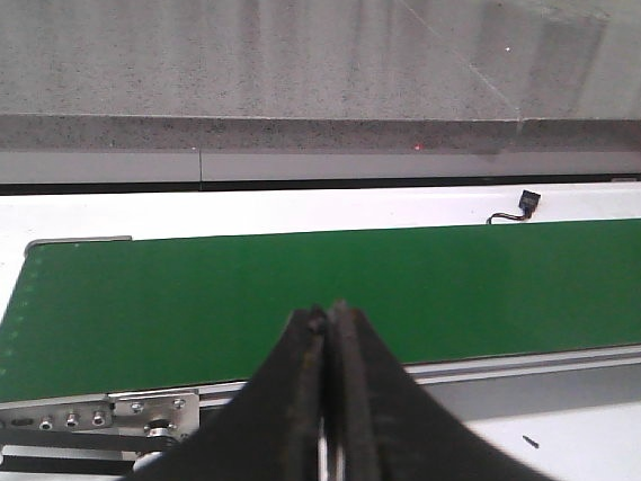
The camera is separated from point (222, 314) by 15.6 inches.
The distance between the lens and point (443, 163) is 26.8 inches.
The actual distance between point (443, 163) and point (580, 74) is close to 11.4 inches.
